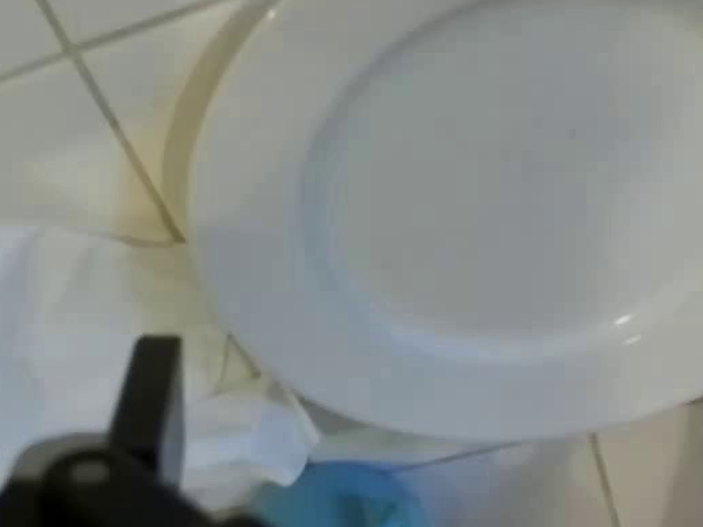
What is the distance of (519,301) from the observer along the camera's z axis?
34.3cm

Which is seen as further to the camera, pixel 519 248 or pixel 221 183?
pixel 519 248

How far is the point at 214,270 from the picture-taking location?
30.5cm

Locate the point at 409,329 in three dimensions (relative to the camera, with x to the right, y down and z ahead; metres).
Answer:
(0.020, 0.023, 0.345)

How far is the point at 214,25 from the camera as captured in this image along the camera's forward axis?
0.272m

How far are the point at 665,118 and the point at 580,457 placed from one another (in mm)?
167

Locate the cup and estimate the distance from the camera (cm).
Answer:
[316,510], 38.0 cm

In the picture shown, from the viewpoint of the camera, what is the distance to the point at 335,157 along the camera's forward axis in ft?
0.957

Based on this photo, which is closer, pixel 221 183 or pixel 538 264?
pixel 221 183

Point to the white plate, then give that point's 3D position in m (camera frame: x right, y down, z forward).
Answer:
[560, 164], at (0.062, -0.030, 0.306)

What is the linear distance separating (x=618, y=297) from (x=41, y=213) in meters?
0.193

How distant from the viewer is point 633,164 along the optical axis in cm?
30.8

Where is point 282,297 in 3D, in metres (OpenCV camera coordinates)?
(-0.023, 0.011, 0.318)

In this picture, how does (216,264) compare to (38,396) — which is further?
(38,396)

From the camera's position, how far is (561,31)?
274 mm

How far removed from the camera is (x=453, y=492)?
0.422m

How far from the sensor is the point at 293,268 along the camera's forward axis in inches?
12.32

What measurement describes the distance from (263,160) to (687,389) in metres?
0.179

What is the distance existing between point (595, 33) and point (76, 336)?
19.5 centimetres
